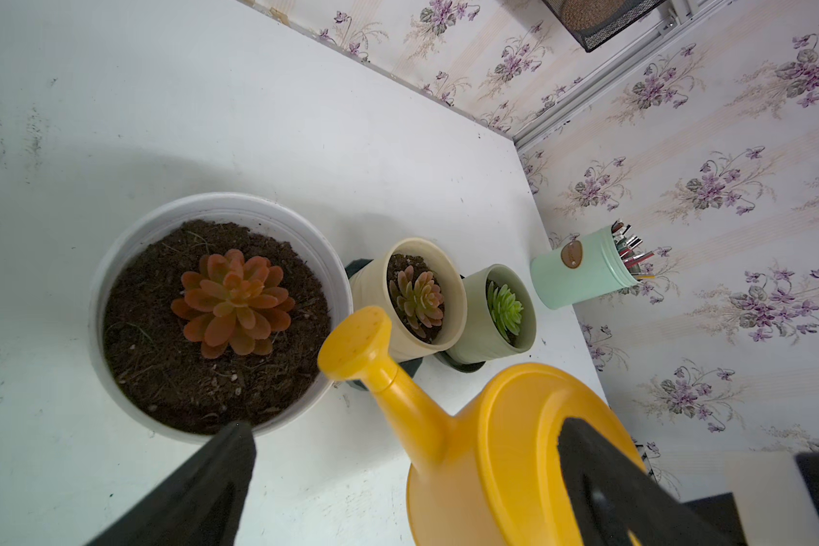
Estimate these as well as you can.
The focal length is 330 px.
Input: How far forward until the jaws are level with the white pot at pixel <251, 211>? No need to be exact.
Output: 142mm
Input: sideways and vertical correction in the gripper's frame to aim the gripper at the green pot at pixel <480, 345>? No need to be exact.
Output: right 82mm, then down 169mm
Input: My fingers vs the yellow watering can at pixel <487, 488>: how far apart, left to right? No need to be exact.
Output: right 33mm
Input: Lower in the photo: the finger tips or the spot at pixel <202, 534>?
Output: the spot at pixel <202, 534>
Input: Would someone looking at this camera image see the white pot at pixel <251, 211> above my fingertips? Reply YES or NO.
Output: YES
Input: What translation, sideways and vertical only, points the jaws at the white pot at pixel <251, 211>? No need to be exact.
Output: left 104mm, then up 12mm
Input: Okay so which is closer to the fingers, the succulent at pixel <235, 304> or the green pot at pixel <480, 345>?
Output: the succulent
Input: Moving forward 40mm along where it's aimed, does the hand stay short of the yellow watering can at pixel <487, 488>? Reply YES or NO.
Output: NO
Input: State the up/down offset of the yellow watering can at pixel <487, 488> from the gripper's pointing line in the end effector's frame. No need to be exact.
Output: down 60mm
